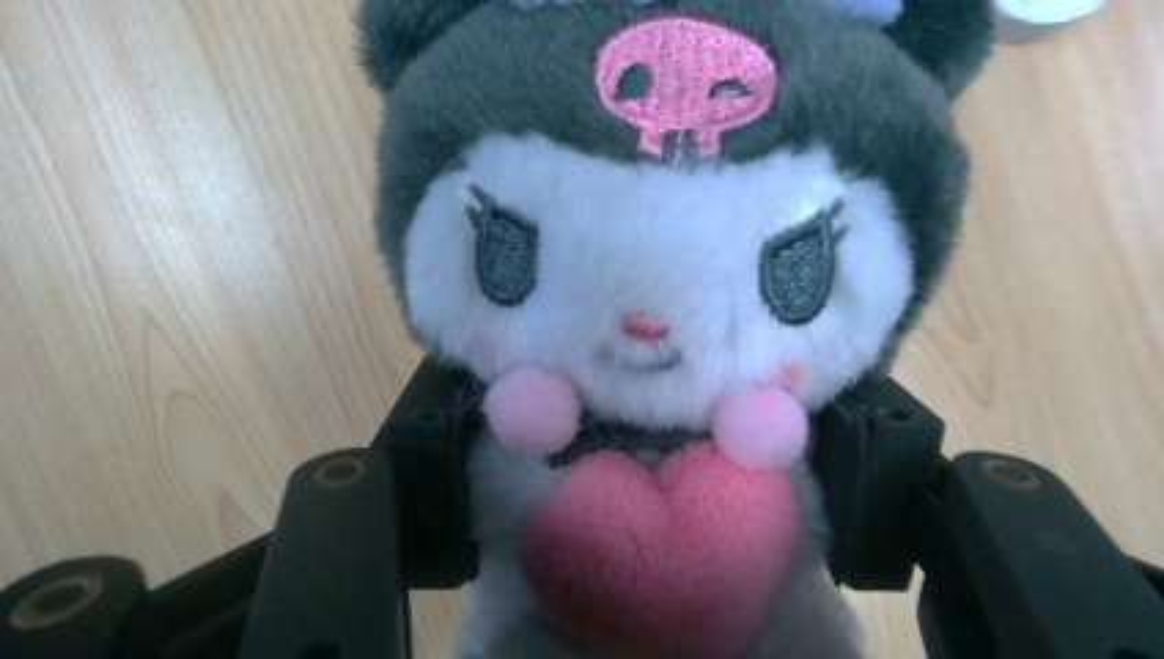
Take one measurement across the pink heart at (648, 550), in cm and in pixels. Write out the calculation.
Actual size ≈ 3.2 cm
Edge pixels: (522, 550), (794, 550)
Apparent size = 794 − 522 = 272 px
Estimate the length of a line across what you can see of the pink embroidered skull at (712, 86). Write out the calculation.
Actual size ≈ 1.9 cm
Edge pixels: (597, 86), (775, 86)
Apparent size = 775 − 597 = 178 px
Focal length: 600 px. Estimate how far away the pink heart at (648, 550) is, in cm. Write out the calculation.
Depth = focal length × actual size ÷ apparent size = 600 × 3.2 ÷ 272 = 7.1 cm
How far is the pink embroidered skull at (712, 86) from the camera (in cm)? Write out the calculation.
Depth = focal length × actual size ÷ apparent size = 600 × 1.9 ÷ 178 = 6.4 cm
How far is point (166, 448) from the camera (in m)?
0.227
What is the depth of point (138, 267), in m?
0.221
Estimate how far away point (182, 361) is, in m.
0.224
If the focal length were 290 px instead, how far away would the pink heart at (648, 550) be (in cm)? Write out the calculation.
Depth = focal length × actual size ÷ apparent size = 290 × 3.2 ÷ 272 = 3.4 cm
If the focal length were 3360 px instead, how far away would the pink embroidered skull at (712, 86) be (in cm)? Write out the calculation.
Depth = focal length × actual size ÷ apparent size = 3360 × 1.9 ÷ 178 = 35.9 cm
